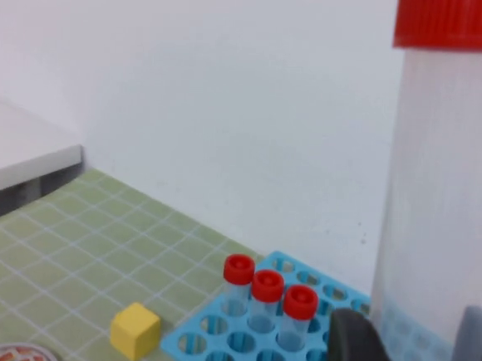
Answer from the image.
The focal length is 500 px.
Query: If someone looked at this image through the back of the sheet, on which side of the yellow cube located at [135, 327] would they see the tape roll, left or right?
Result: Right
Query: Where would the yellow cube located at [135, 327] land, top or bottom, once the image is given a quarter-turn clockwise?
Result: Top
Query: Would the right arm have the shorter reach to the tape roll, if arms stood at the photo's left and right edges?
Result: No
